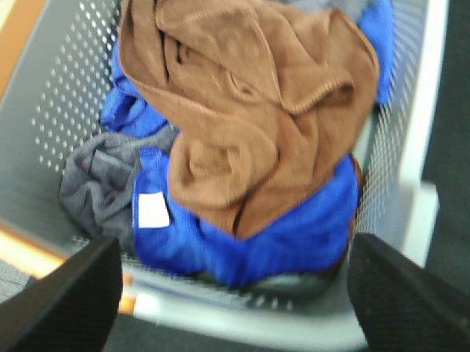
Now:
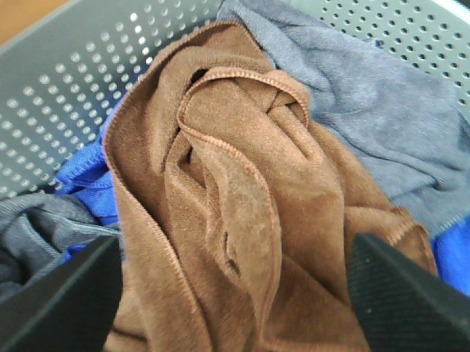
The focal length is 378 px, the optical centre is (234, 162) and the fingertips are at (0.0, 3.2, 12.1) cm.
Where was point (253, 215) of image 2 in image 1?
[239, 41]
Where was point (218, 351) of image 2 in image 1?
[265, 130]
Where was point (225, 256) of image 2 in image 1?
[237, 89]
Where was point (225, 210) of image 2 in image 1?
[222, 57]
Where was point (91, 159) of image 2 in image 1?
[117, 99]
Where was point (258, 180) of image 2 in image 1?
[232, 12]
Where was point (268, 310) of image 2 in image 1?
[279, 90]
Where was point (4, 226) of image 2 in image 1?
[89, 163]
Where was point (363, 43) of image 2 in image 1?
out of view
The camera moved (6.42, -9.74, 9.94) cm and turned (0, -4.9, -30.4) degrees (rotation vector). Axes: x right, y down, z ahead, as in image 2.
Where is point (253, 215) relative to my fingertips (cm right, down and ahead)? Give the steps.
Same point in image 1: (239, 41)
Lens distortion: small
Without the rotation = (239, 41) rotated by (0, 4.9, 30.4) degrees = (331, 67)
Shift in y = 67 - 215 = -148 px
Pixels from centre = 67 - 162 = -95 px
Depth = (focal length * move down - pixels from centre * move ahead) / shift = (378 * (-9.74) - (-95) * 9.94) / (-148) = (-3681.72 - (-944.3)) / (-148) = -2737.42 / (-148) = 18.5 cm
Right of the camera = (x - centre x) * depth / focal length = (253 - 234) * 18.5 / 378 = 0.9 cm
Down from the camera = (y - centre y) * depth / focal length = (215 - 162) * 18.5 / 378 = 2.6 cm
From the fingertips = (right, down, depth) - fingertips = (0.9, 2.6, 18.5) - (0.0, 3.2, 12.1) = (0.9, -0.6, 6.4) cm
Would closing now pinch that exact spot? no
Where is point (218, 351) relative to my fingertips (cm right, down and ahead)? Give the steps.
Same point in image 1: (265, 130)
Lens distortion: small
Without the rotation = (265, 130) rotated by (0, 4.9, 30.4) degrees = (308, 158)
Shift in y = 158 - 351 = -193 px
Pixels from centre = 158 - 162 = -4 px
Depth = (focal length * move down - pixels from centre * move ahead) / shift = (378 * (-9.74) - (-4) * 9.94) / (-193) = (-3681.72 - (-39.76)) / (-193) = -3641.96 / (-193) = 18.9 cm
Right of the camera = (x - centre x) * depth / focal length = (218 - 234) * 18.9 / 378 = -0.8 cm
Down from the camera = (y - centre y) * depth / focal length = (351 - 162) * 18.9 / 378 = 9.4 cm
From the fingertips = (right, down, depth) - fingertips = (-0.8, 9.4, 18.9) - (0.0, 3.2, 12.1) = (-0.8, 6.2, 6.8) cm
Would closing now pinch that exact spot? no
